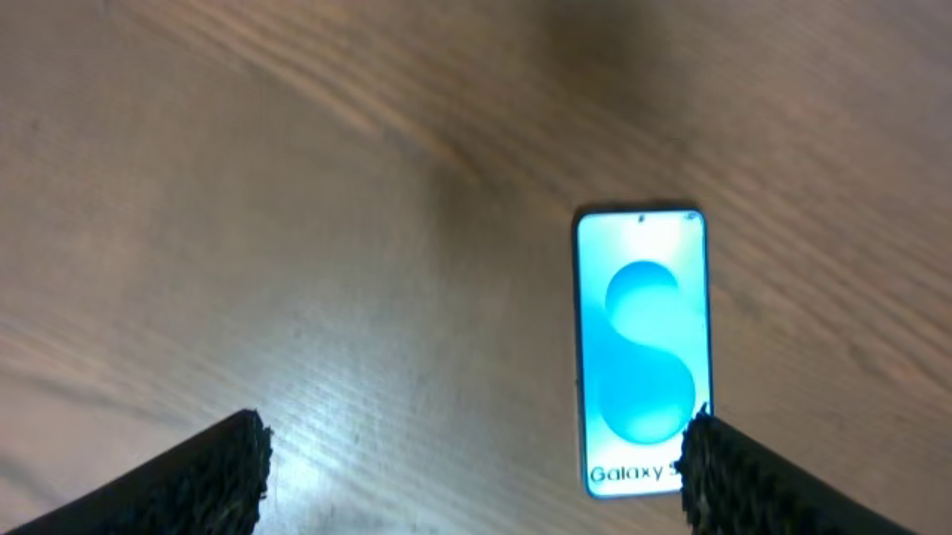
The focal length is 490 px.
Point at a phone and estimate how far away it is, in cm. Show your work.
Location: (640, 242)
Endpoints: (638, 206), (649, 494)
Apparent size = √((649 - 638)² + (494 - 206)²) = 288 px
Real size ≈ 15.8 cm
Distance from the camera = focal length · real size / apparent size = 490 · 15.8 / 288 = 26.9 cm
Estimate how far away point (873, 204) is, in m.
0.29
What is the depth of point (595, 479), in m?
0.26
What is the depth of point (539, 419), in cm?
26.7
